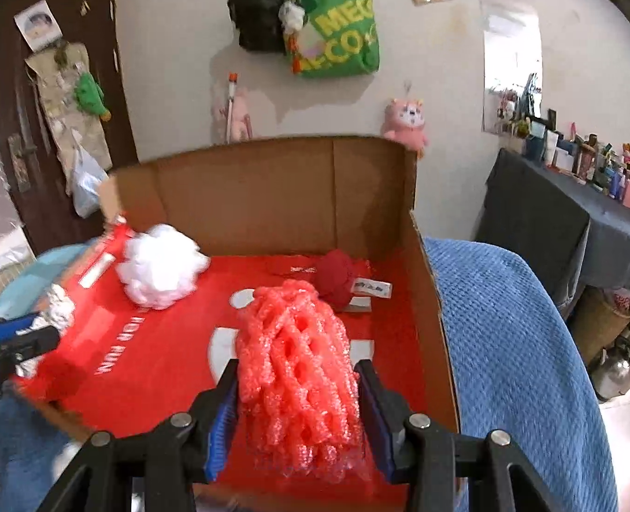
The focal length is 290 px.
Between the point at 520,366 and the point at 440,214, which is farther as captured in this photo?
the point at 440,214

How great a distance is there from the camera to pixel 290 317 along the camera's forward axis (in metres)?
0.100

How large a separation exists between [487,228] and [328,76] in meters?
0.921

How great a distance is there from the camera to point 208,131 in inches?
47.86

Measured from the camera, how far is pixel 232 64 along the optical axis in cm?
101.3

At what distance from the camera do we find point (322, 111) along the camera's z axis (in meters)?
1.088

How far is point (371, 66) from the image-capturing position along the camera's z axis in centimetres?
87.1

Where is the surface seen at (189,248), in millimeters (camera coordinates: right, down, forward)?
(-127, -10, 269)

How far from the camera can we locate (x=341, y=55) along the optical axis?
827mm

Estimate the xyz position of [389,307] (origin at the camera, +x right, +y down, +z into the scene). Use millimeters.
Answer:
(66, 44, 241)

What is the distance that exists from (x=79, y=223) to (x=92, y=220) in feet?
0.275

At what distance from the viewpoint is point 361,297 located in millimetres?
270

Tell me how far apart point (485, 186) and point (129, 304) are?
1.344 m

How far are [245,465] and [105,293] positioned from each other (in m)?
0.253

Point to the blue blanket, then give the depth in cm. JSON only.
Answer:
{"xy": [507, 344], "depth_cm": 20.7}

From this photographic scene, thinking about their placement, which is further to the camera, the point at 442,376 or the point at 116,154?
the point at 116,154

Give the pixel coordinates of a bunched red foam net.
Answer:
(298, 358)

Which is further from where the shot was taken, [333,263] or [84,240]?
[84,240]

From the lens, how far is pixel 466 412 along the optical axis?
160 mm
